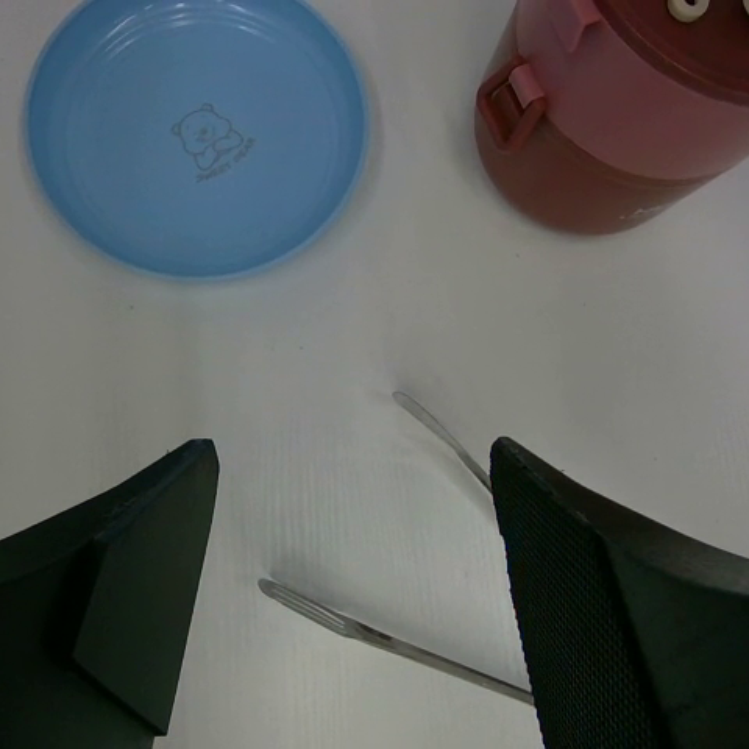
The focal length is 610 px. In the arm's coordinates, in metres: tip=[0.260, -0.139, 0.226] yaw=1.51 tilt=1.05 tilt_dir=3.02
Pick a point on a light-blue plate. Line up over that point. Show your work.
Light-blue plate: at (200, 125)
Going straight down, the gripper lands at: (317, 473)
Offset right in the image: about -0.074 m
Offset up in the image: about 0.212 m
Image right, in the arm's axes = (cos(yaw), sin(yaw)) = (cos(1.51), sin(1.51)) = (0.061, 0.998)
Image up, in the arm's axes = (-sin(yaw), cos(yaw)) = (-0.998, 0.061)
Move = offset right * image right + offset up * image up = -0.074 * (0.061, 0.998) + 0.212 * (-0.998, 0.061) = (-0.216, -0.061) m
Target = tip + move = (0.260, -0.139) + (-0.216, -0.061) = (0.044, -0.200) m
Distance to move = sqrt((-0.216)^2 + (-0.061)^2) = 0.224 m
Already lined up (within 0.02 m)? 0.224 >= 0.02, so no
